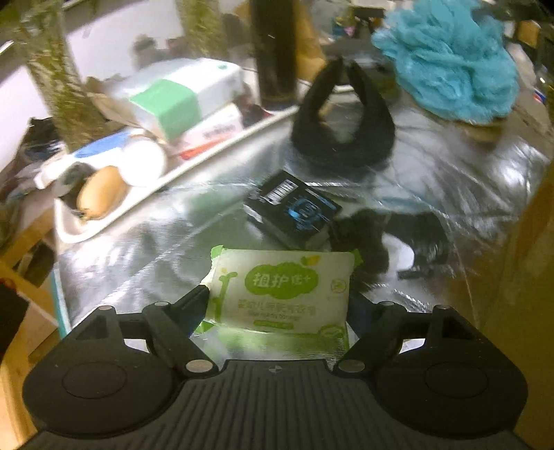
(1) What is the distance between the spot at (x=348, y=25) and the black neck pillow seen at (x=343, y=127), measured point to point? No need to be exact.
Solution: about 39 cm
(2) Judging by depth only, is the white tray seen at (x=90, y=228) nearer to the viewer than the green-and-white tissue pack seen at (x=280, y=291)? (yes/no)
Solution: no
(3) how far away is the silver mat seen at (x=139, y=249) from the black box seen at (x=294, y=210)
No need to be exact.
Solution: about 16 cm
(4) Which is closer: the black neck pillow seen at (x=343, y=127), the black box seen at (x=294, y=210)?
Solution: the black box
(5) If you measured straight from the white tray seen at (x=90, y=228) to the green-and-white tissue pack seen at (x=280, y=291) with a ruler, what would you get? No need to be exact.
Solution: about 24 cm
(6) Can you tell how far the silver mat seen at (x=139, y=249) is from the camera? No need to be exact.
Solution: about 23 cm
(7) Going by depth from the camera, is the spot at (x=348, y=25) the nearer one relative to the spot at (x=208, y=134)? (yes/no)
Solution: no
(8) Estimate depth: the spot at (x=408, y=242). No need to be exact.
Solution: about 21 cm
